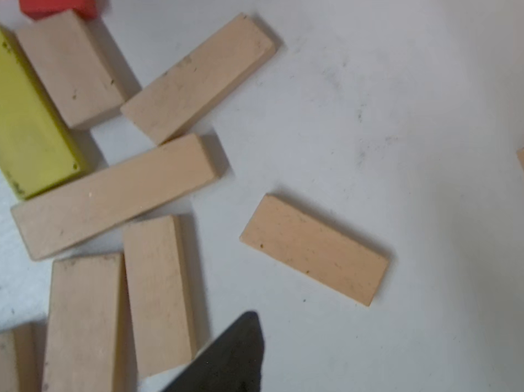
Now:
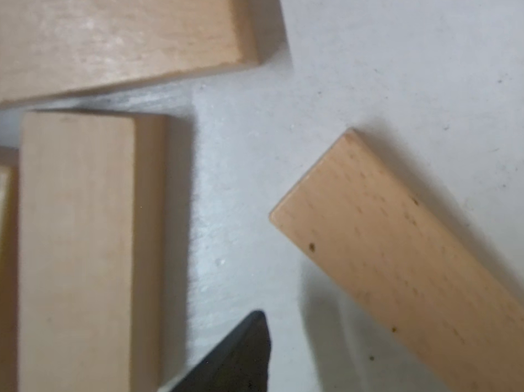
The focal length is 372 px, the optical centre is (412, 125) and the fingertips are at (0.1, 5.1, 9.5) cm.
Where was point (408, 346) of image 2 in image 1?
[316, 277]
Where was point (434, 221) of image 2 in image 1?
[311, 217]
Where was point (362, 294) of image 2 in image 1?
[288, 260]
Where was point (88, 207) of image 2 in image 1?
[157, 259]
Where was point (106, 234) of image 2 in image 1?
[167, 269]
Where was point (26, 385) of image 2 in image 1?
[139, 352]
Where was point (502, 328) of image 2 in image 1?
[358, 257]
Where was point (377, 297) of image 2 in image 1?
[296, 259]
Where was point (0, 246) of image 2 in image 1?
[119, 288]
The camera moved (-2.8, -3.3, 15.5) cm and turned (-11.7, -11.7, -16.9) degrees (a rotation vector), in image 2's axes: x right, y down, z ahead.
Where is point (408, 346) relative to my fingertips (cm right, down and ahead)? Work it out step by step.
Same point in image 1: (316, 277)
Lens distortion: small
With the camera's turn undone = (316, 277) rotated by (11.7, 11.7, 16.9) degrees = (370, 171)
Shift in y = 171 - 346 = -175 px
Pixels from centre = 171 - 125 = 46 px
Depth = (focal length · move down - pixels from centre · move ahead) / shift = (372 · (-3.3) - 46 · 15.5) / (-175) = (-1227.6 - 713) / (-175) = -1940.6 / (-175) = 11.1 cm
Right of the camera ≈ -0.1 cm
Down from the camera ≈ 6.2 cm
From the fingertips = (right, down, depth) - fingertips = (-0.1, 6.2, 11.1) - (0.1, 5.1, 9.5) = (-0.2, 1.1, 1.6) cm
Would closing now pinch that exact spot? maybe
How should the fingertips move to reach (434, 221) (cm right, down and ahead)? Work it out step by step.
Same point in image 1: (311, 217)
Lens distortion: small
With the camera's turn undone = (311, 217) rotated by (11.7, 11.7, 16.9) degrees = (380, 118)
Shift in y = 118 - 221 = -103 px
Pixels from centre = 118 - 125 = -7 px
Depth = (focal length · move down - pixels from centre · move ahead) / shift = (372 · (-3.3) - (-7) · 15.5) / (-103) = (-1227.6 - (-108.5)) / (-103) = -1119.1 / (-103) = 10.9 cm
Right of the camera ≈ 0.6 cm
Down from the camera ≈ 2.6 cm
From the fingertips = (right, down, depth) - fingertips = (0.6, 2.6, 10.9) - (0.1, 5.1, 9.5) = (0.5, -2.5, 1.4) cm
Would closing now pinch that exact spot? no
